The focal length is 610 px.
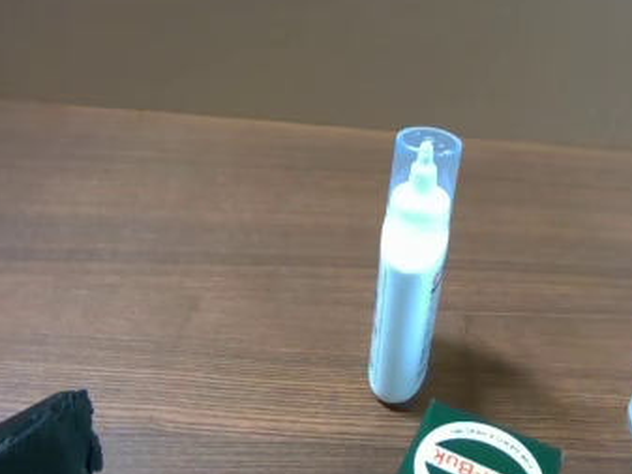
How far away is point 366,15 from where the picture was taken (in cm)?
56.4

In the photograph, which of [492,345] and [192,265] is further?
[192,265]

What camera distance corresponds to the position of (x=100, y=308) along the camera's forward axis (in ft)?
1.252

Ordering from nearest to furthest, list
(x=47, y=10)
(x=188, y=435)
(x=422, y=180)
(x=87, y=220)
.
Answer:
(x=422, y=180) < (x=188, y=435) < (x=87, y=220) < (x=47, y=10)

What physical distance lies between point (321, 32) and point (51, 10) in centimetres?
25.3

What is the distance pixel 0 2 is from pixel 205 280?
0.381m

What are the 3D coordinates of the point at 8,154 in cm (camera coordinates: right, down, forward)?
(-25.8, -7.1, 54.7)

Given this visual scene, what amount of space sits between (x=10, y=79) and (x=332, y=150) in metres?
0.332

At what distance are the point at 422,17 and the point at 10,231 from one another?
1.270 feet

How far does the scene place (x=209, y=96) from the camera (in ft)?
2.051

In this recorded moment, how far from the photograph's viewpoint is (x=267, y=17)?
22.65 inches

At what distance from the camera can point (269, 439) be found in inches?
11.94

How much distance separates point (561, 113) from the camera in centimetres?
59.7

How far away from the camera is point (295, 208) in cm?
48.5

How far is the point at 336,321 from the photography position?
1.235 feet

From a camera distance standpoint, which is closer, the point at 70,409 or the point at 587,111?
the point at 70,409

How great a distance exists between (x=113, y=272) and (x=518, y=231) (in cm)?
29.7

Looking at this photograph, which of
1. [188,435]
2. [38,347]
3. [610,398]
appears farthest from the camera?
[38,347]

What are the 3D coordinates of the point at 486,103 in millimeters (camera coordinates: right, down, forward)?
(174, -135, 599)

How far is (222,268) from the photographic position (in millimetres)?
419

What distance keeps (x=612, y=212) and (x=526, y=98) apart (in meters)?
0.157

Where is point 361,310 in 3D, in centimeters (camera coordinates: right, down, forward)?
(2.9, 4.6, 38.5)

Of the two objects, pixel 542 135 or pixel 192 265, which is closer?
pixel 192 265
